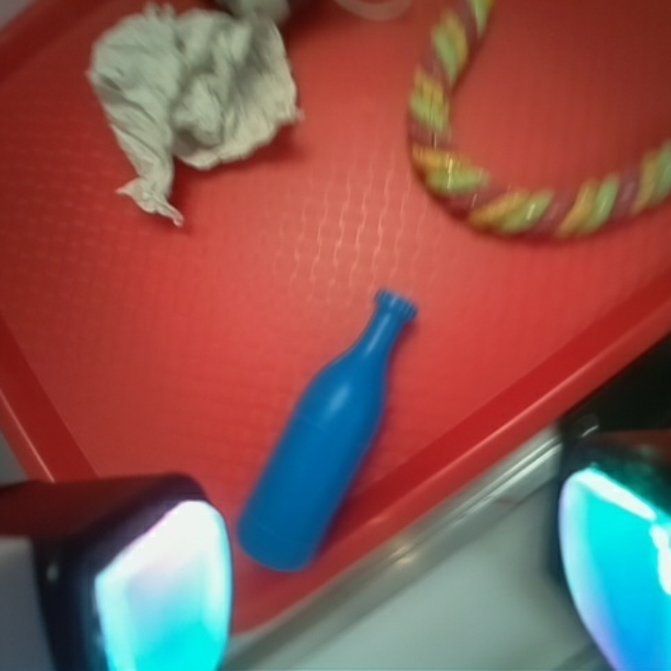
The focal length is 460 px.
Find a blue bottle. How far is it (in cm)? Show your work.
Location: (301, 489)
Endpoints: (263, 562), (398, 297)
Span in pixels = sqrt((398 - 263)^2 + (562 - 297)^2) = 297 px
Actual span ≈ 10.7 cm
Distance = focal length * actual span / span in pixels = 460 * 10.7 / 297 = 16.6 cm
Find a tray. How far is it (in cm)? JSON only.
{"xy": [146, 345], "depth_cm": 20.0}
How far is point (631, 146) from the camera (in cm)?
20.4
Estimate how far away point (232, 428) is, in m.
0.197
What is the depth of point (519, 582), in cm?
19.6
